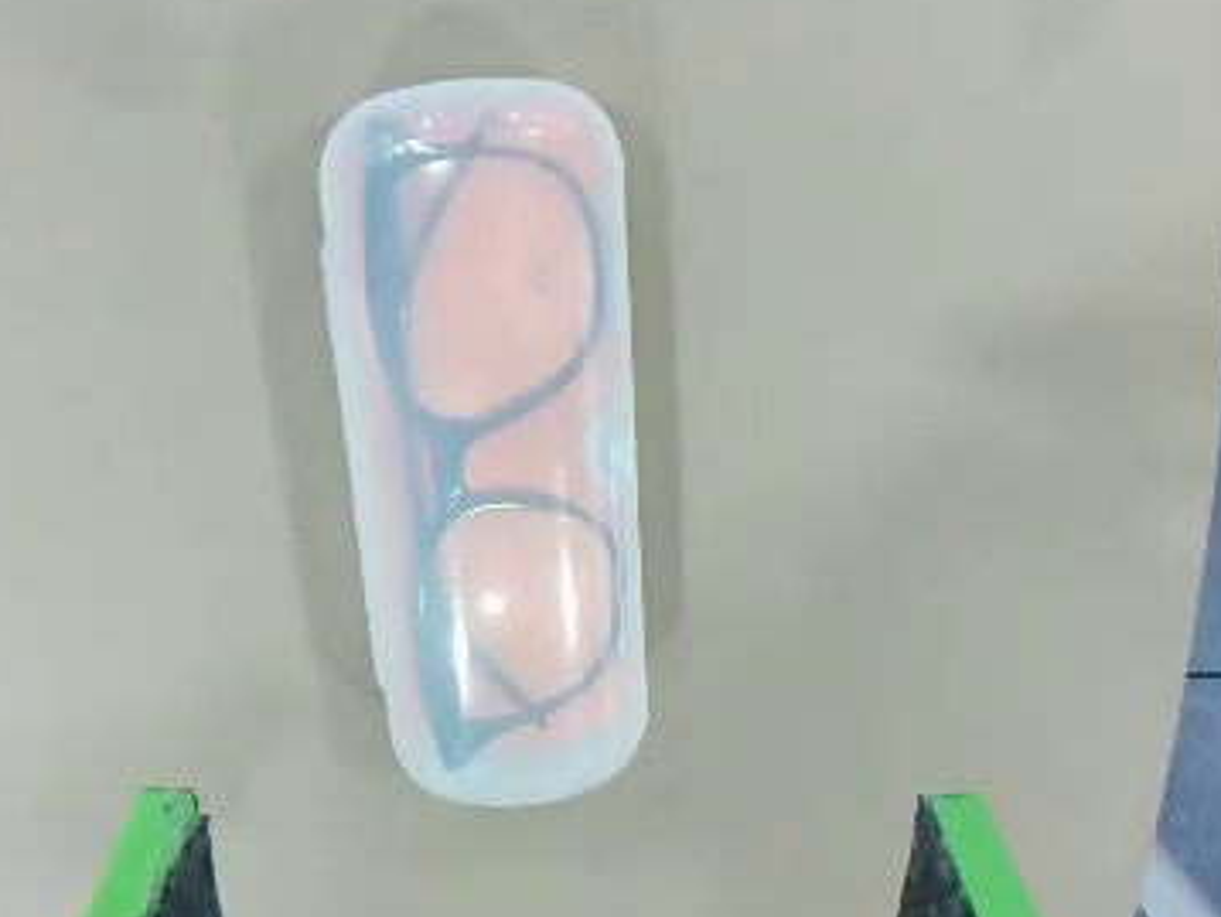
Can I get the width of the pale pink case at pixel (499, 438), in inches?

2.6 inches

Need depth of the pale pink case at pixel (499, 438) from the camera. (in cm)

27.5 centimetres

